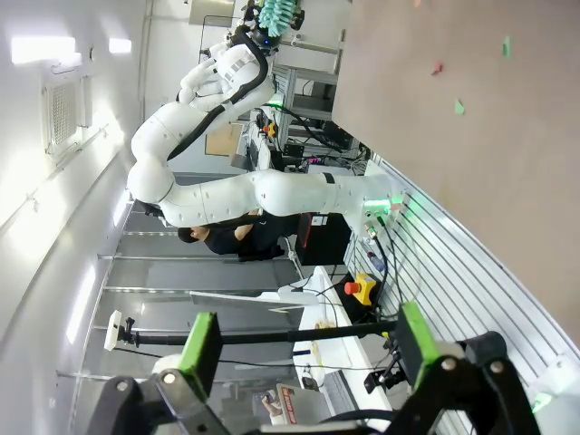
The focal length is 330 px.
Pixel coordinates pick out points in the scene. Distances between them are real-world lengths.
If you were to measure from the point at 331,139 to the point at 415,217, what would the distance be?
1.770 meters

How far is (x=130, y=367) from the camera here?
2.770m

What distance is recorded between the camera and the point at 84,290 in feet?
9.985

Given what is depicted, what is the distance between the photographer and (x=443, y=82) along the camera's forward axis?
503 mm

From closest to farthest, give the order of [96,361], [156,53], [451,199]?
[451,199]
[96,361]
[156,53]

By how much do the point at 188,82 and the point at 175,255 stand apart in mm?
2902

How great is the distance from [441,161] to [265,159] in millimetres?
1957

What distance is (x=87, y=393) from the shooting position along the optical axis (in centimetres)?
232.2

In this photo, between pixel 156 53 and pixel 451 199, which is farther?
pixel 156 53

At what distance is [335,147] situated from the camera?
2.481m

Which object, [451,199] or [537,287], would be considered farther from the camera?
[451,199]

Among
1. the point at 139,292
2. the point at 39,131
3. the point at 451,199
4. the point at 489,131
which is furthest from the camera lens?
the point at 139,292

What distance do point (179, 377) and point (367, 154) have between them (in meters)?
2.613

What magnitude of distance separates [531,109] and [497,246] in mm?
201

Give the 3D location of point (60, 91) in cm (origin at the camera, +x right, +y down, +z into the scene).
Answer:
(-201.5, -116.4, 217.5)

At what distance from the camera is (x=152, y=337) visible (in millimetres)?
523

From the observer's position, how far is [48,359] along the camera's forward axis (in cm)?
207.9

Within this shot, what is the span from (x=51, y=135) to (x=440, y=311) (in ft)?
9.588

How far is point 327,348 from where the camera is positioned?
1.047 metres

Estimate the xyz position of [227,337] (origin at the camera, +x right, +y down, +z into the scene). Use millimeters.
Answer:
(-115, 205, 558)

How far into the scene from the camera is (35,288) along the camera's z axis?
2.034m

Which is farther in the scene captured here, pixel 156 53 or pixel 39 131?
pixel 156 53

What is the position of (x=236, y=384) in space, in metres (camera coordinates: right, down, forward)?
(-0.517, 1.517, 2.798)
